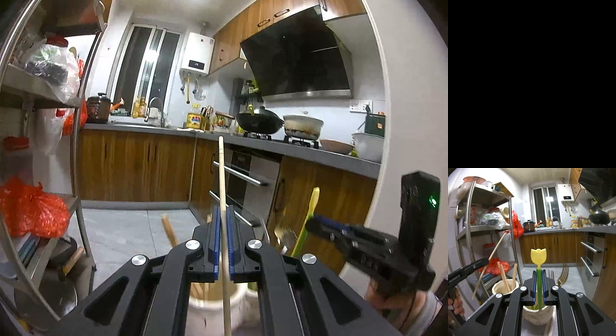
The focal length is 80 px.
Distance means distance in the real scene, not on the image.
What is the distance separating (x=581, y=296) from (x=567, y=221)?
2.12 meters

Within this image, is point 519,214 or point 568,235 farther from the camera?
point 519,214

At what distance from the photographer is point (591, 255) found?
0.63 metres

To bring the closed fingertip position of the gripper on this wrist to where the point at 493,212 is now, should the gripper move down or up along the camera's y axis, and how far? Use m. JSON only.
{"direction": "up", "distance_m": 0.372}

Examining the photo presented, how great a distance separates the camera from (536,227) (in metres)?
2.18

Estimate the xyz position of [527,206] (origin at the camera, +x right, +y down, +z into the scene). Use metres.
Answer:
(-0.157, -1.232, 1.933)

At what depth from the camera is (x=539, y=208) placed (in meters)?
2.09

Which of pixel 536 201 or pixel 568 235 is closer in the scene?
pixel 568 235

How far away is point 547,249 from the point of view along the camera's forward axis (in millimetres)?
1604

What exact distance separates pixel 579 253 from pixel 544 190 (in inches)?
81.86

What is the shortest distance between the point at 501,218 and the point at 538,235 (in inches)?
40.49

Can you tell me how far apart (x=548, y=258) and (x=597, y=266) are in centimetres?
117.6

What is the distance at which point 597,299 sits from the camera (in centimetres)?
39.0

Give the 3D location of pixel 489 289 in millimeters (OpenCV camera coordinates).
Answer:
(-389, 333, 587)

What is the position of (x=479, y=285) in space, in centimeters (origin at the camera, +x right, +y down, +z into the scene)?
(-40.3, 24.6, 46.9)

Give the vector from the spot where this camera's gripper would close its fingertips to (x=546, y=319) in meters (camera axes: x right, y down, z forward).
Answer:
(0.022, 0.147, 0.029)

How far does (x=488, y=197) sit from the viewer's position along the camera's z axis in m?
0.60

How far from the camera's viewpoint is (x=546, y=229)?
77.06 inches

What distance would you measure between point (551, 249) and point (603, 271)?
47.89 inches

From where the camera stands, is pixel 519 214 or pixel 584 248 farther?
pixel 519 214

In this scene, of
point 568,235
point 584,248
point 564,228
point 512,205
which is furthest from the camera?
point 564,228

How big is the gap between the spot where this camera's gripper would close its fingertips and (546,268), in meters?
1.62

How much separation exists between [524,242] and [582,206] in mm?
1640

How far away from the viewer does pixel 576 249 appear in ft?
4.59

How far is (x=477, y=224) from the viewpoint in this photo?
0.56 meters

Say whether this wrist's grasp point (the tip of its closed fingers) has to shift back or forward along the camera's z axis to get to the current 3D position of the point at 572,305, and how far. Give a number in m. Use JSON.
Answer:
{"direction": "back", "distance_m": 0.072}

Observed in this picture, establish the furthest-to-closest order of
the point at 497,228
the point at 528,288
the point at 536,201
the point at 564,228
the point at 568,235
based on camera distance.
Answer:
the point at 536,201 > the point at 564,228 > the point at 568,235 > the point at 497,228 > the point at 528,288
